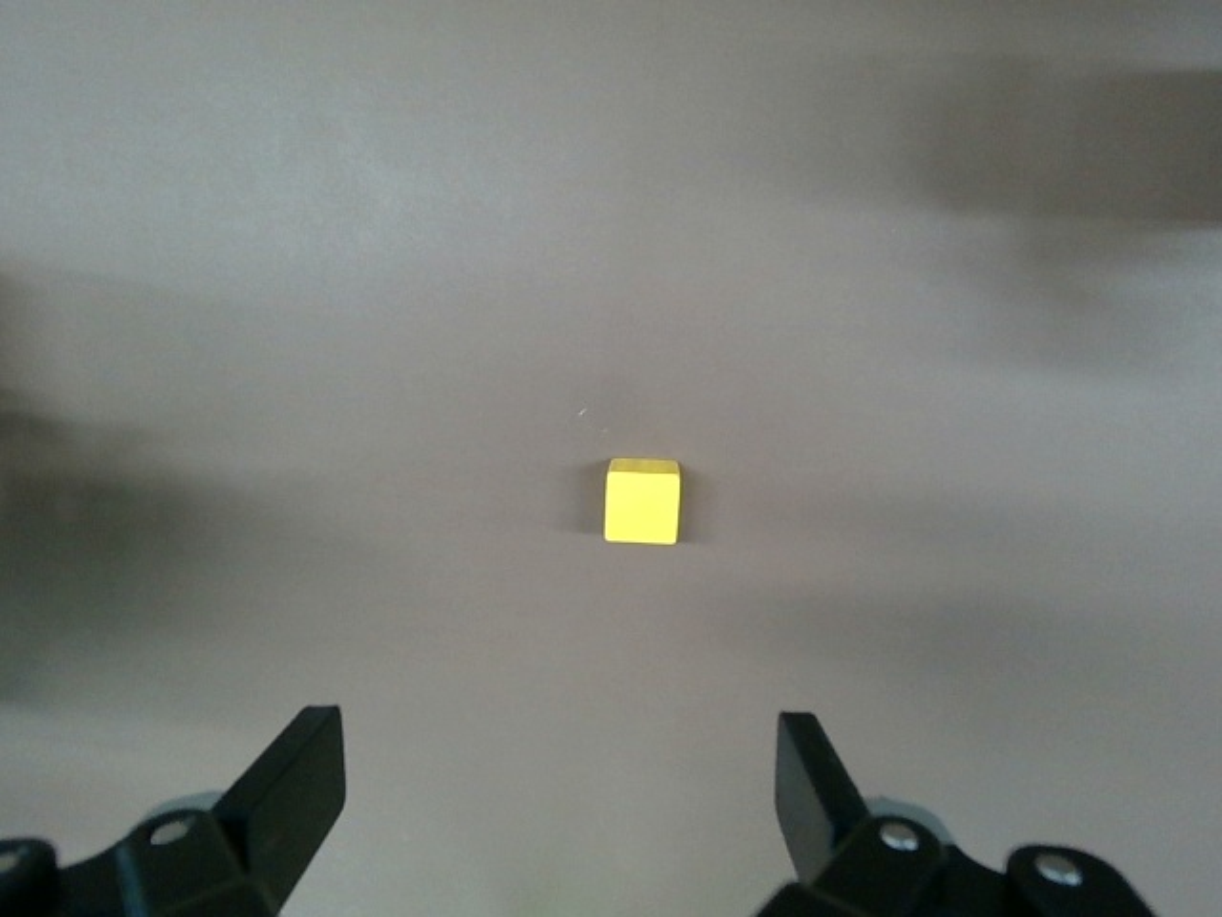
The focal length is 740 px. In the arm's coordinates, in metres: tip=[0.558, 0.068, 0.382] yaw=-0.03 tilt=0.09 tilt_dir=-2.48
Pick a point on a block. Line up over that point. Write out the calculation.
Block: at (642, 486)
Going straight down, the gripper lands at: (630, 453)
Gap right in the image ~ 0.009 m
Gap up in the image ~ -0.014 m
Image right, in the arm's axes = (cos(yaw), sin(yaw)) = (cos(-0.03), sin(-0.03)) = (1.000, -0.030)
Image up, in the arm's axes = (-sin(yaw), cos(yaw)) = (0.030, 1.000)
Move = gap right * image right + gap up * image up = 0.009 * (1.000, -0.030) + (-0.014) * (0.030, 1.000) = (0.009, -0.014) m
New position = tip + move = (0.558, 0.068) + (0.009, -0.014) = (0.567, 0.054) m
Length of the move = sqrt(0.009**2 + (-0.014)**2) = 0.017 m
Already lined up (within 0.02 m)? 0.017 < 0.02, so yes
